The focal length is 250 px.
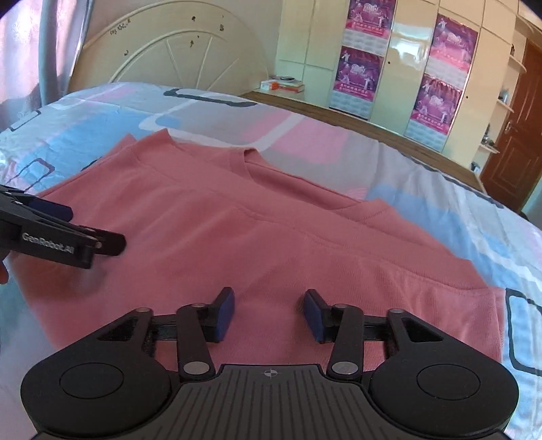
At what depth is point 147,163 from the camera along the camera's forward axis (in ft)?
0.916

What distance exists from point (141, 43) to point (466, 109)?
8.099 ft

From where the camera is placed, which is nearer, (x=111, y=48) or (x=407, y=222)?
(x=407, y=222)

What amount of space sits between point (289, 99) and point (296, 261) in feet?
6.641

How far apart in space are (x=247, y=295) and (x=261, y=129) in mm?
311

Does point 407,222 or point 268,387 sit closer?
point 268,387

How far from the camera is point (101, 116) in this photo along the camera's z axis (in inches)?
16.14

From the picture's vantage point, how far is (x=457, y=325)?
161 millimetres

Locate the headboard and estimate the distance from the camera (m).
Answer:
(176, 47), 1.016 m

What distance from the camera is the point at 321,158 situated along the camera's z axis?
0.340 m

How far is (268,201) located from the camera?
0.243m

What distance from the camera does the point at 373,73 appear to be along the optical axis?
5.816ft

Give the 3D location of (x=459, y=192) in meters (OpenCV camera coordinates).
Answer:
(0.315, -0.072, 0.336)

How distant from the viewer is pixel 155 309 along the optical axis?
144 millimetres

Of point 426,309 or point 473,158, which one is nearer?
point 426,309

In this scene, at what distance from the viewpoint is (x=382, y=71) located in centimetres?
172.5

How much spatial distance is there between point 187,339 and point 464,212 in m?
0.388

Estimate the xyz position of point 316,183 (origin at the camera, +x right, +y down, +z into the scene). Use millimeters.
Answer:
(53, -61, 293)
